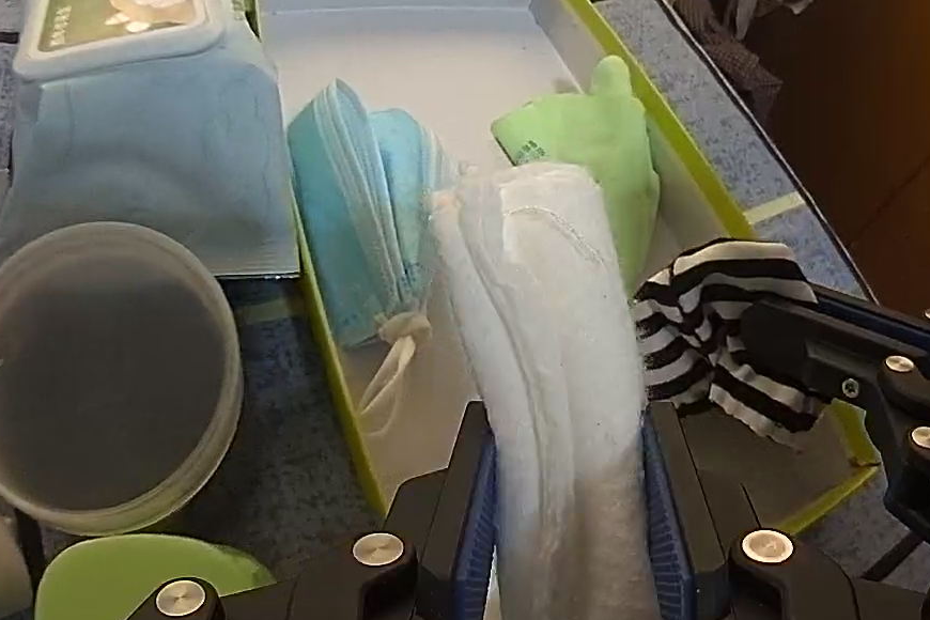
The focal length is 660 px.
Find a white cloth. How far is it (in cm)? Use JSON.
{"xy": [523, 239], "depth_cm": 11.9}
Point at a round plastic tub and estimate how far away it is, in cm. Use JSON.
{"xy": [95, 375], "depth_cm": 11.1}
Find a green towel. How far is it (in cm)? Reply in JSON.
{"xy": [594, 128], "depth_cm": 25.5}
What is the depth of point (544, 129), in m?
0.26
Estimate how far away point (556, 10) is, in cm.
31.6
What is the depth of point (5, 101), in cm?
18.7
